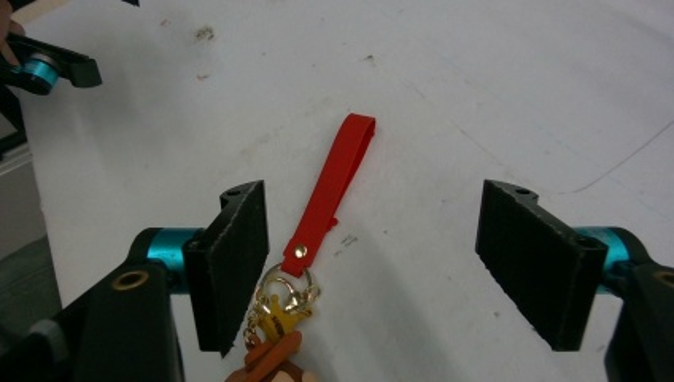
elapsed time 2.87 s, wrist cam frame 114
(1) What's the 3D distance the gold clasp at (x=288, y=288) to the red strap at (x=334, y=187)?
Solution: roughly 2.5 inches
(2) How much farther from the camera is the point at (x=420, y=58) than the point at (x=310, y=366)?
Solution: 3.4 inches farther.
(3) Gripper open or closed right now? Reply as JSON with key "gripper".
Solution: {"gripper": "open"}
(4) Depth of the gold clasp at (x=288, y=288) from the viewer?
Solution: It's about 7.3 inches away.
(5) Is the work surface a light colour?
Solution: Yes, it's a whitish surface.
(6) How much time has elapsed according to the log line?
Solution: The elapsed time is 2.87 s.
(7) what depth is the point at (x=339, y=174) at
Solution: 8.0 inches, roughly.
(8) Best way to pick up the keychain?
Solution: Grip across the strap's middle, lift gently.
